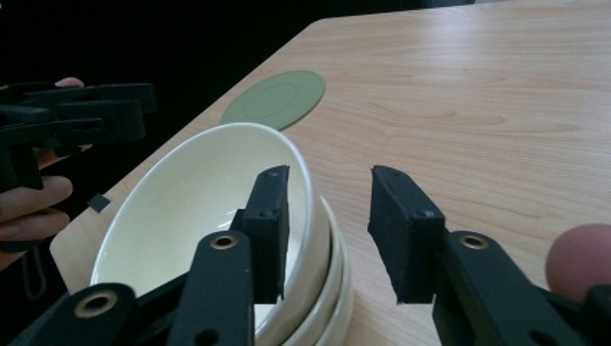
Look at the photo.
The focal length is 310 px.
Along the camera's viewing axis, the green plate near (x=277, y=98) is 44.3 centimetres out.
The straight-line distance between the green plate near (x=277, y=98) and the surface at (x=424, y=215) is 39.2 centimetres.
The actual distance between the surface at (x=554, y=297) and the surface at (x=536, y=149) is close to 22.3 centimetres.
